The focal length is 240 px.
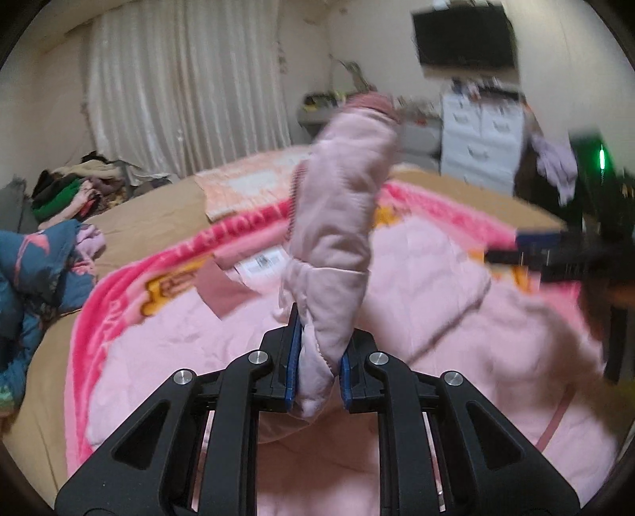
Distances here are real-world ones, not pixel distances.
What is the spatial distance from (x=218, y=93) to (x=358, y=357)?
2.692 m

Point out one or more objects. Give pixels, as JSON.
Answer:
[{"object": "blue patterned garment", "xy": [36, 270]}]

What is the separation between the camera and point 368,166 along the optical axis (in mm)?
82

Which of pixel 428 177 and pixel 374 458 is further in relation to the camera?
pixel 428 177

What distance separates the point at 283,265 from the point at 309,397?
309mm

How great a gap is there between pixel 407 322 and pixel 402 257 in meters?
0.108

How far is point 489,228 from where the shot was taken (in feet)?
1.420

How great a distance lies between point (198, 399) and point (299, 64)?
313.3 centimetres

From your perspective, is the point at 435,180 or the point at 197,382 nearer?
the point at 197,382

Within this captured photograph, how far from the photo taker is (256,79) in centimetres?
207.9

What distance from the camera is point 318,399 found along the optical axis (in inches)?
3.37

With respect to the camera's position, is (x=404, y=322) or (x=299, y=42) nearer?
(x=404, y=322)

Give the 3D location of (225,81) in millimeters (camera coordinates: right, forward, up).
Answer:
(-937, 1921, 1752)

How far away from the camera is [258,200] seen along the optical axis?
732mm

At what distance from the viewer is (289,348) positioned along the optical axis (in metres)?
0.085

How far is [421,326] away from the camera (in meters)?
0.228

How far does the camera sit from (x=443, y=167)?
1.386 metres

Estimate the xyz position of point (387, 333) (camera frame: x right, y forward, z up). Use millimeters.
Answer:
(69, 222, -79)
